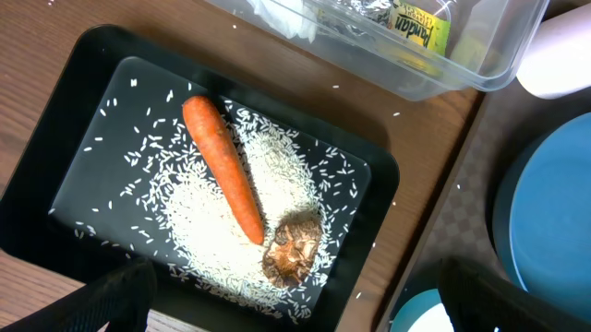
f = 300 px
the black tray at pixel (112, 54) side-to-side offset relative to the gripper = left by 6.2 inches
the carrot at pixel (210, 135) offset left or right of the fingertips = left by 2.8 inches
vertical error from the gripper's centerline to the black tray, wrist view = up by 1.8 inches
